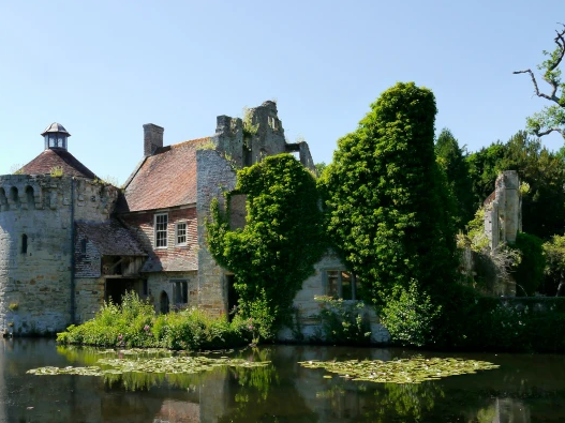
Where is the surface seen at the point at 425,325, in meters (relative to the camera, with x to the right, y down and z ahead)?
(4.58, 3.68, 19.00)

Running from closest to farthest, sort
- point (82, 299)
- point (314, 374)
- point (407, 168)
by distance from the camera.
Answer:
point (314, 374) → point (407, 168) → point (82, 299)

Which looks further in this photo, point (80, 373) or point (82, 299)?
point (82, 299)

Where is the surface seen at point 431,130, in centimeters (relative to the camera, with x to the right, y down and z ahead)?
(503, -275, 2033)

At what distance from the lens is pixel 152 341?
20132 millimetres

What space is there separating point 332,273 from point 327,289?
635mm

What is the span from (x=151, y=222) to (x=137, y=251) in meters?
1.50

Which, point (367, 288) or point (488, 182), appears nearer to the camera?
point (367, 288)

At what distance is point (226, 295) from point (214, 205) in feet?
11.7

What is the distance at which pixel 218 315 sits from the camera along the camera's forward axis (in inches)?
881

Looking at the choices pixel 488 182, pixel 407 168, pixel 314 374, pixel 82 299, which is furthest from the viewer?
pixel 488 182

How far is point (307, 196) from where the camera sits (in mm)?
21715

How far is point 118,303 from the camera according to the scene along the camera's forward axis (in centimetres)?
2693

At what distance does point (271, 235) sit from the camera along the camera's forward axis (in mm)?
21280

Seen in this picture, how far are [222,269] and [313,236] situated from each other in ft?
12.8

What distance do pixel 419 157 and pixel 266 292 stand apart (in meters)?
7.18

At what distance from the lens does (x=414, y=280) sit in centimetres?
1936

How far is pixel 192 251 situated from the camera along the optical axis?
24306 millimetres

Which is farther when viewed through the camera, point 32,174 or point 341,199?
point 32,174

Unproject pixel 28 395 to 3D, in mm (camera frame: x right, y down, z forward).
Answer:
(-5309, 3854, 11627)

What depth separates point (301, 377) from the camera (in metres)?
13.6

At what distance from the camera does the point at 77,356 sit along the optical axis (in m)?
18.0

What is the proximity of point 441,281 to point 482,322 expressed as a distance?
5.96 feet
